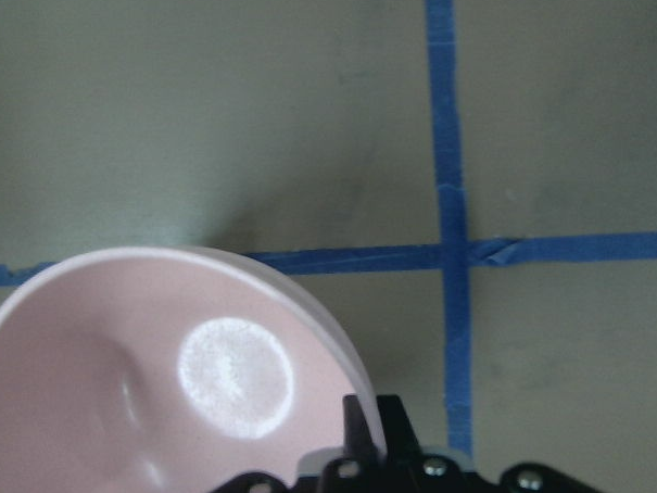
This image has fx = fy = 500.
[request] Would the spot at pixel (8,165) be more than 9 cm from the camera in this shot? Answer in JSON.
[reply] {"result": true}
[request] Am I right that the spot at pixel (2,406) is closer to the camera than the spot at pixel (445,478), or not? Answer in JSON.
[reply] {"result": false}
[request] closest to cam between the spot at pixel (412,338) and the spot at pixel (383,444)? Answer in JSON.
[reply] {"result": "spot at pixel (383,444)"}
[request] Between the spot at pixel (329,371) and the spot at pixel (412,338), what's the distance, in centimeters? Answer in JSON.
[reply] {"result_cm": 4.3}
